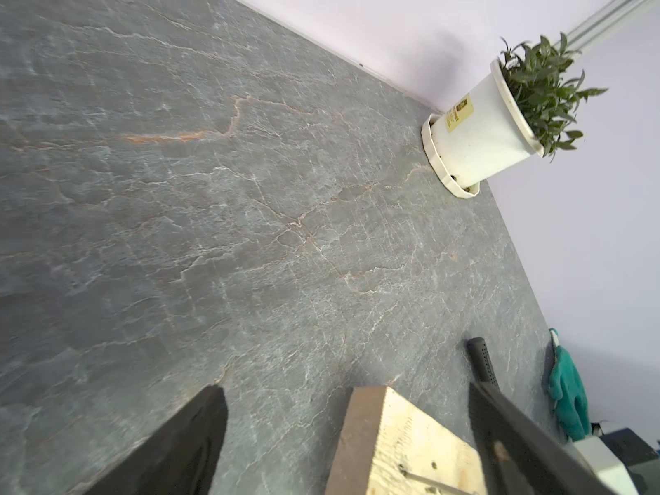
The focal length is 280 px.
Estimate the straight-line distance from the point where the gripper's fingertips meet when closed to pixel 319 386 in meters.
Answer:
0.129

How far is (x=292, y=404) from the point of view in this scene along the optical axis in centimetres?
19.7

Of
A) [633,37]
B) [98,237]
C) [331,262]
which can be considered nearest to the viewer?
[98,237]

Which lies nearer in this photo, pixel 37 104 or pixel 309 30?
pixel 37 104

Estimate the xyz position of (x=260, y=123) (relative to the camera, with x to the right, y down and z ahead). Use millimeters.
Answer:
(-66, -111, 269)

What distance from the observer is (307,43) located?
0.368 meters

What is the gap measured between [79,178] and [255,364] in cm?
14.9

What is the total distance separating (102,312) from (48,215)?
57 mm

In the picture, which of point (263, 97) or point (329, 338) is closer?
point (329, 338)

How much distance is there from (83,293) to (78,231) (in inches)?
1.30

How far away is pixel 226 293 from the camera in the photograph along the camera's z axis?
0.646 feet

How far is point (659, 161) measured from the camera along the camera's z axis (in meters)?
0.473

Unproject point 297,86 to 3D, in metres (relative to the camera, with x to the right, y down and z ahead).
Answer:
(-0.037, -0.175, 0.322)

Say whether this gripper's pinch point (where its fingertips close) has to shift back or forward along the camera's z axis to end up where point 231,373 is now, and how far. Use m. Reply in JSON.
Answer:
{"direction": "forward", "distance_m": 0.086}

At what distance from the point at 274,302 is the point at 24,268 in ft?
0.438

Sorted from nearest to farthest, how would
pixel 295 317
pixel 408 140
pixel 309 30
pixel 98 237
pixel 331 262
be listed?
1. pixel 98 237
2. pixel 295 317
3. pixel 331 262
4. pixel 309 30
5. pixel 408 140

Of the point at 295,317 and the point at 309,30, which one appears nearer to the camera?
the point at 295,317

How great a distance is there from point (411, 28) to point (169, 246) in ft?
1.685

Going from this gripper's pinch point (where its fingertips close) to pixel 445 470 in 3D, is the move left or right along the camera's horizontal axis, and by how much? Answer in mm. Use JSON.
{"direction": "right", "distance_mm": 84}

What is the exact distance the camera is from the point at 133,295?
16.6 cm

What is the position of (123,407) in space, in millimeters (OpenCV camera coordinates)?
(-105, 76, 148)

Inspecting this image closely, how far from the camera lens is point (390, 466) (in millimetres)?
181

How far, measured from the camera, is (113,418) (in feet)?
0.473

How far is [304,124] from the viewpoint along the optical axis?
12.10 inches

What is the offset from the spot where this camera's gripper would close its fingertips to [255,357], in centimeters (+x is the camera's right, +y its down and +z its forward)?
(-5.5, 2.1, 9.8)

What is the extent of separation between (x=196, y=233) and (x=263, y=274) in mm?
54

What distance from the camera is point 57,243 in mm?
154
